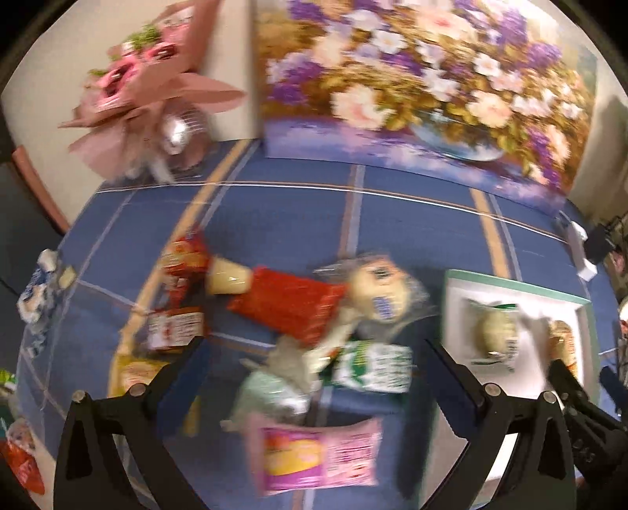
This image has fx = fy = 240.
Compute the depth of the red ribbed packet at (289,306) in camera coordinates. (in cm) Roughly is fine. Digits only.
20
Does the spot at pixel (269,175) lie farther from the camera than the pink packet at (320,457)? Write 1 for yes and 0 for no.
1
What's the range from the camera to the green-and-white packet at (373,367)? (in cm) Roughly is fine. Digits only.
18
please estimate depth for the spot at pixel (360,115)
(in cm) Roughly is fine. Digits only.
30
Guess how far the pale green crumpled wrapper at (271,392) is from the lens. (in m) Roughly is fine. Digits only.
0.17
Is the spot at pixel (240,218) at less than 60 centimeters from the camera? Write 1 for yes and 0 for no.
1
